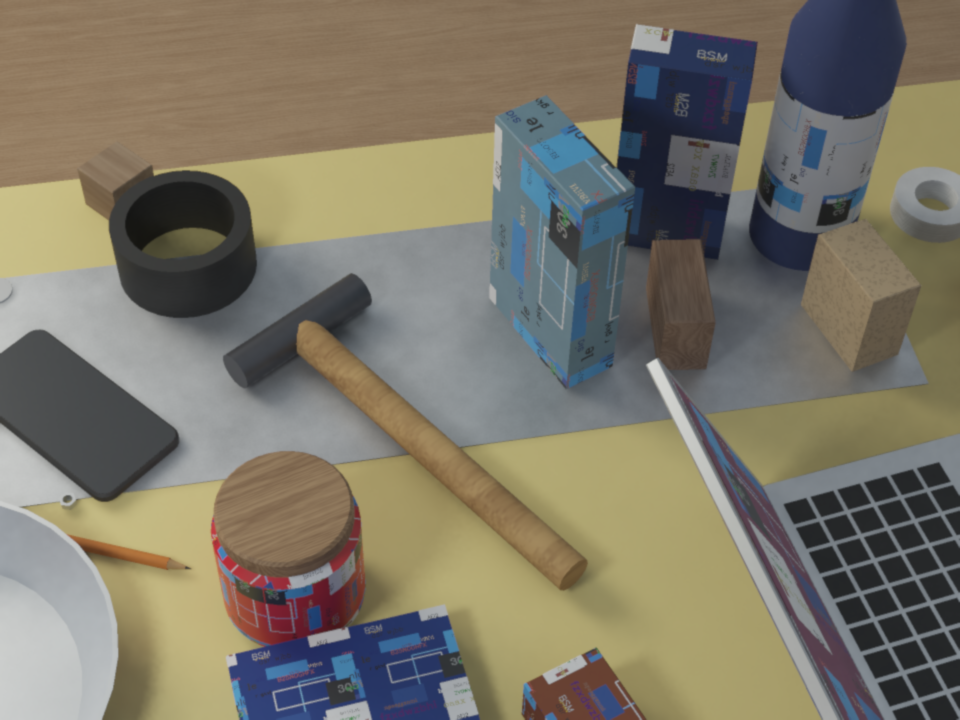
Estimate the camera's range to point (189, 536). Tell me briefly.

104.5 centimeters from the camera.

How far does the box located at (859, 294) sit from the hammer located at (400, 421)? Tell me briefly.

Estimated: 31.5 centimeters.

how far is point (243, 241) from point (189, 536) in real life
Tell me briefly.

They're about 21.8 centimeters apart.

